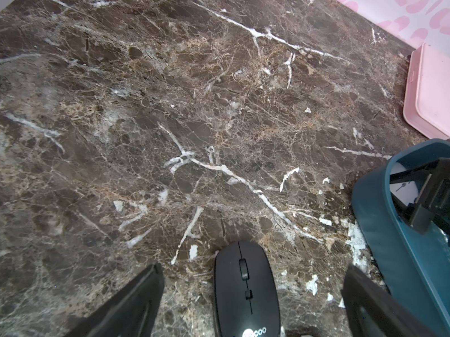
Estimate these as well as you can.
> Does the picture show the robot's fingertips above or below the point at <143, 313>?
Above
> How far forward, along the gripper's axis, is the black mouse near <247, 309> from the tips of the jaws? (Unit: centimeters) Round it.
3 cm
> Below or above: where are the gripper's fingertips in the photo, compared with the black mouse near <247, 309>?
Above
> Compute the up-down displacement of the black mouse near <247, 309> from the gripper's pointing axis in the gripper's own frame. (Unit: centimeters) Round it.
Down by 9 cm
